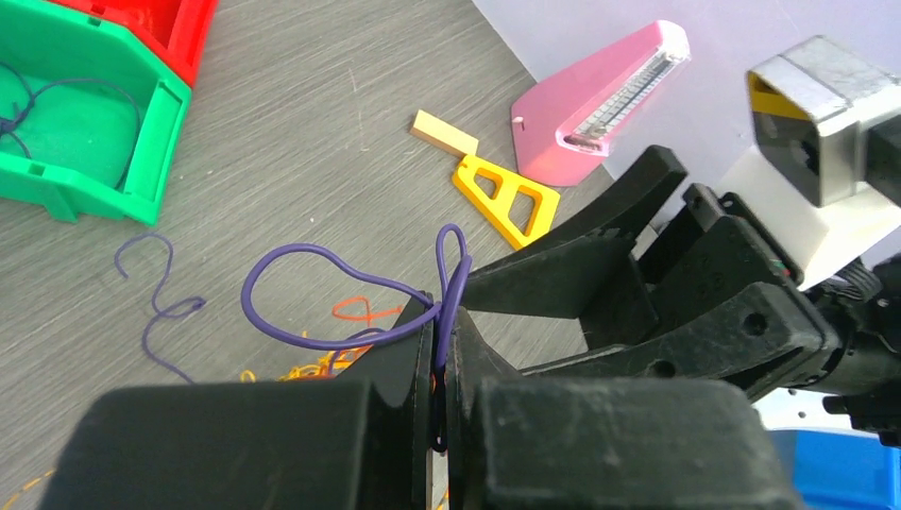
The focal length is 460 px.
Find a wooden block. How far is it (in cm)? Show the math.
Pixel: (429, 128)
Edge pixels: (414, 121), (475, 151)
Size in pixels = √((475 − 414)² + (151 − 121)²) = 68 px
Real size ≈ 7.4 cm
Distance from the camera = focal length × real size / size in pixels = 460 × 7.4 / 68 = 50.1 cm
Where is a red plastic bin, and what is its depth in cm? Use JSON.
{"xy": [170, 41], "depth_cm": 35.5}
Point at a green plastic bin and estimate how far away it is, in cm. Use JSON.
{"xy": [61, 45], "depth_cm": 31.3}
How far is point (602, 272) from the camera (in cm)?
22.1
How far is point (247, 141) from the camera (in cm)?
40.7
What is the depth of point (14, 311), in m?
0.30
